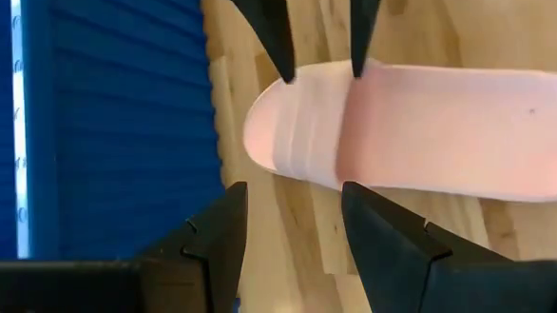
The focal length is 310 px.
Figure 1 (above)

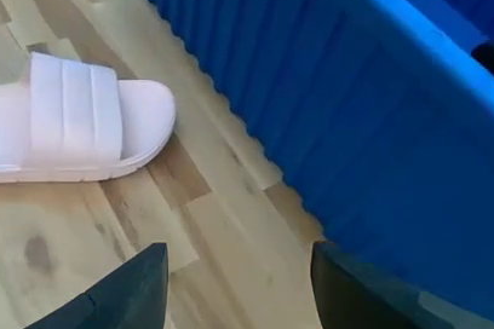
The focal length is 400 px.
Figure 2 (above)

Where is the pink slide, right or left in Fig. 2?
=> Left
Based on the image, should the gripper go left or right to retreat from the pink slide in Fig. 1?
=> Left
